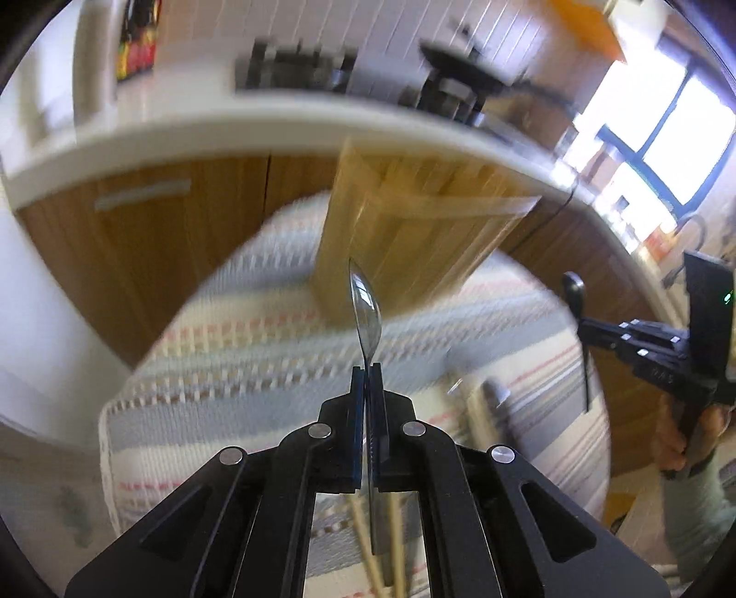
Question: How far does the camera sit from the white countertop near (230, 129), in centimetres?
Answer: 23.6

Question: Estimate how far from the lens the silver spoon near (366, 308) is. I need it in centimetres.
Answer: 12.8

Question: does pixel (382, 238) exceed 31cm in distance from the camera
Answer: no

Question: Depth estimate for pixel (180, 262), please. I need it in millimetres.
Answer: 371

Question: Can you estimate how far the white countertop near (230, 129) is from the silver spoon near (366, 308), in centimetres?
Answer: 26.5

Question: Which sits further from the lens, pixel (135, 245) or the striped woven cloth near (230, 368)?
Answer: pixel (135, 245)

